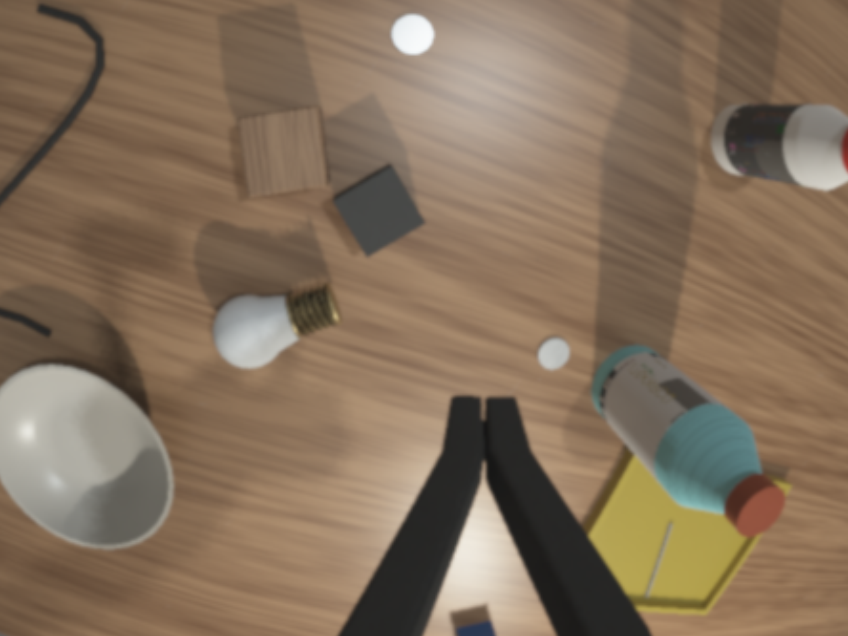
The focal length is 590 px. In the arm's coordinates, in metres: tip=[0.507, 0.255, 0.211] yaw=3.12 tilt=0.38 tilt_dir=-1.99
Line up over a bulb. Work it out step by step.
Bulb: at (272, 323)
Spot straight below the gripper: (401, 243)
Gap right in the image ≈ -0.074 m
Gap up in the image ≈ -0.036 m
Image right, in the arm's axes = (cos(yaw), sin(yaw)) = (cos(3.12), sin(3.12)) = (-1.000, 0.022)
Image up, in the arm's axes = (-sin(yaw), cos(yaw)) = (-0.022, -1.000)
Move = gap right × image right + gap up × image up = -0.074 × (-1.000, 0.022) + (-0.036) × (-0.022, -1.000) = (0.075, 0.034) m
Target = tip + move = (0.507, 0.255) + (0.075, 0.034) = (0.582, 0.289) m
Distance to move = √(0.075² + 0.034²) = 0.082 m
Lined up to begin with (within 0.02 m)? 0.082 ≥ 0.02, so no
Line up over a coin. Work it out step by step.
Coin: at (411, 35)
Spot straight below the gripper: (401, 243)
Gap right in the image ≈ 0.005 m
Gap up in the image ≈ 0.122 m
Image right, in the arm's axes = (cos(yaw), sin(yaw)) = (cos(3.12), sin(3.12)) = (-1.000, 0.022)
Image up, in the arm's axes = (-sin(yaw), cos(yaw)) = (-0.022, -1.000)
Move = gap right × image right + gap up × image up = 0.005 × (-1.000, 0.022) + 0.122 × (-0.022, -1.000) = (-0.008, -0.122) m
Target = tip + move = (0.507, 0.255) + (-0.008, -0.122) = (0.499, 0.133) m
Distance to move = √((-0.008)² + (-0.122)²) = 0.122 m
Lined up to begin with (within 0.02 m)? 0.122 ≥ 0.02, so no
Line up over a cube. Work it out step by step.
Cube: at (283, 151)
Spot straight below the gripper: (401, 243)
Gap right in the image ≈ -0.062 m
Gap up in the image ≈ 0.057 m
Image right, in the arm's axes = (cos(yaw), sin(yaw)) = (cos(3.12), sin(3.12)) = (-1.000, 0.022)
Image up, in the arm's axes = (-sin(yaw), cos(yaw)) = (-0.022, -1.000)
Move = gap right × image right + gap up × image up = -0.062 × (-1.000, 0.022) + 0.057 × (-0.022, -1.000) = (0.061, -0.058) m
Target = tip + move = (0.507, 0.255) + (0.061, -0.058) = (0.568, 0.197) m
Distance to move = √(0.061² + (-0.058)²) = 0.084 m
Lined up to begin with (within 0.02 m)? 0.084 ≥ 0.02, so no
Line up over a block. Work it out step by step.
Block: at (379, 211)
Spot straight below the gripper: (401, 243)
Gap right in the image ≈ -0.015 m
Gap up in the image ≈ 0.024 m
Image right, in the arm's axes = (cos(yaw), sin(yaw)) = (cos(3.12), sin(3.12)) = (-1.000, 0.022)
Image up, in the arm's axes = (-sin(yaw), cos(yaw)) = (-0.022, -1.000)
Move = gap right × image right + gap up × image up = -0.015 × (-1.000, 0.022) + 0.024 × (-0.022, -1.000) = (0.014, -0.024) m
Target = tip + move = (0.507, 0.255) + (0.014, -0.024) = (0.521, 0.231) m
Distance to move = √(0.014² + (-0.024)²) = 0.028 m
Lined up to begin with (within 0.02 m)? 0.028 ≥ 0.02, so no
